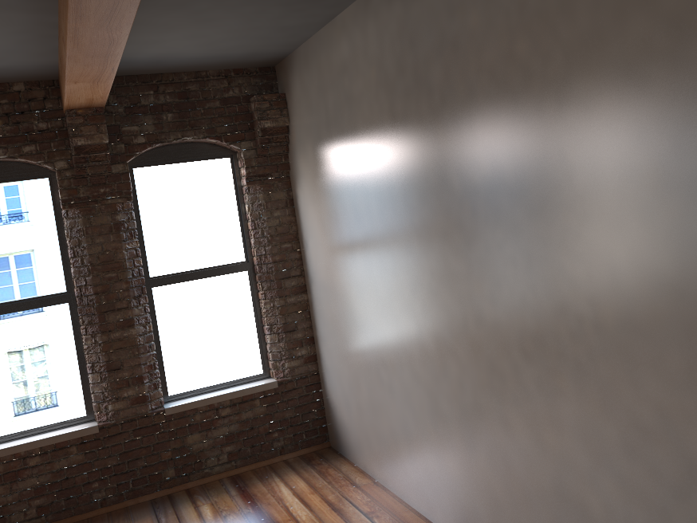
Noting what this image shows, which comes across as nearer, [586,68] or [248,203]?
[586,68]

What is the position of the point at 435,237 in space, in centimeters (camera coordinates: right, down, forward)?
(49, -13, 398)

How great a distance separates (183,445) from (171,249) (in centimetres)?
162

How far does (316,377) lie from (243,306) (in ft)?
2.97

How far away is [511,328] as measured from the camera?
343 centimetres

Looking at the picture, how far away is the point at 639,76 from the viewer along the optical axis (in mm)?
2413

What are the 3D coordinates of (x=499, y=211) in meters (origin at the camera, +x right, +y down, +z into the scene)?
(0.72, -0.24, 3.35)

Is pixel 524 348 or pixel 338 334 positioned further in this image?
pixel 338 334

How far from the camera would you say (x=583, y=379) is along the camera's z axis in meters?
3.00

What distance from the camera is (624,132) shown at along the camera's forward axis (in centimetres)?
253

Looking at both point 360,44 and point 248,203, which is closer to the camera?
point 360,44

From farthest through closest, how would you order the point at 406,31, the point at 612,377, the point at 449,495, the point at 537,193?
1. the point at 449,495
2. the point at 406,31
3. the point at 537,193
4. the point at 612,377

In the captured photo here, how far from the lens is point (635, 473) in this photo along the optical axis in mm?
2810

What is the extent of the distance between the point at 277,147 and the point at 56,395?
2.67 metres

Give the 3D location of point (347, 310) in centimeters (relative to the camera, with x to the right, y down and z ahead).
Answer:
(-1, 37, 546)

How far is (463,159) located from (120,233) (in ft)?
10.6

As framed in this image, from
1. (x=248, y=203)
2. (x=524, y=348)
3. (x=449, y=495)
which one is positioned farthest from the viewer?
(x=248, y=203)

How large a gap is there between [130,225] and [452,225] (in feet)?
10.0

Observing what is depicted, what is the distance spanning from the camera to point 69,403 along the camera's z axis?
576 cm

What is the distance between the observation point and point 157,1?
3872mm

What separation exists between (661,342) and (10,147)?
15.6 ft

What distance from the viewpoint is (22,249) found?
561 cm

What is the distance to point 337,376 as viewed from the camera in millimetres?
5920
